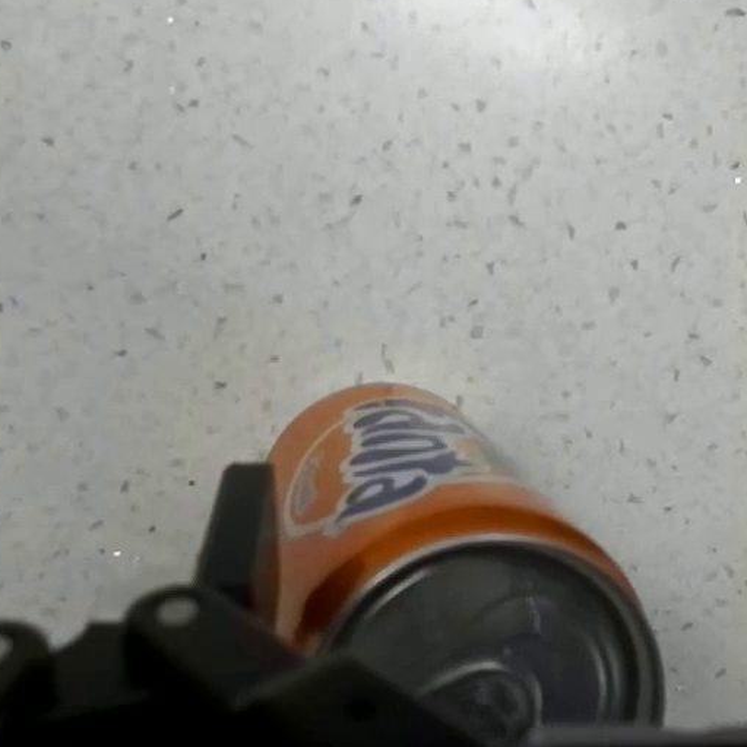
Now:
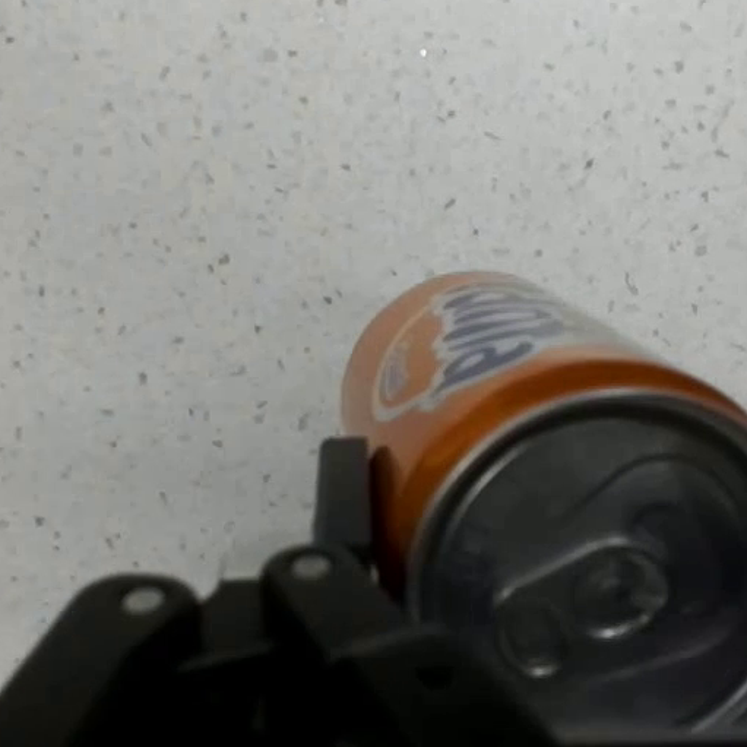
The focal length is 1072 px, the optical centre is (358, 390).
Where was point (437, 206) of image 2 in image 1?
[159, 216]
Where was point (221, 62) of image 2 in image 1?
out of view
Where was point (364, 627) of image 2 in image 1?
on the gripper
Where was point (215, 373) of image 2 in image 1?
out of view
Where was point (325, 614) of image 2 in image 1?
on the gripper
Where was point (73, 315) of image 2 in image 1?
out of view
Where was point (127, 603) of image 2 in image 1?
on the gripper
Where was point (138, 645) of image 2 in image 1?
on the gripper
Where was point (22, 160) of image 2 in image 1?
out of view
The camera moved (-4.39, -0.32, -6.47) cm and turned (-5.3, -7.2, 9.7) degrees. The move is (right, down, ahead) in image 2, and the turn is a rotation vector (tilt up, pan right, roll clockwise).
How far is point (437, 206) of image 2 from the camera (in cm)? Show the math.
Match in image 1: (159, 216)
Lens distortion: small
Without the rotation = (159, 216) rotated by (5.3, 7.2, -9.7) degrees = (258, 142)
Shift in x = 258 - 437 = -179 px
Pixels from centre = 258 - 358 = -100 px
Depth = (focal length * move right - pixels from centre * move ahead) / shift = (1072 * (-4.39) - (-100) * (-6.47)) / (-179) = (-4706.08 - 647) / (-179) = -5353.08 / (-179) = 29.9 cm
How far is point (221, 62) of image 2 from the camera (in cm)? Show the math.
Match in image 1: out of view, so can't triangulate
Depth ~ 28.7 cm
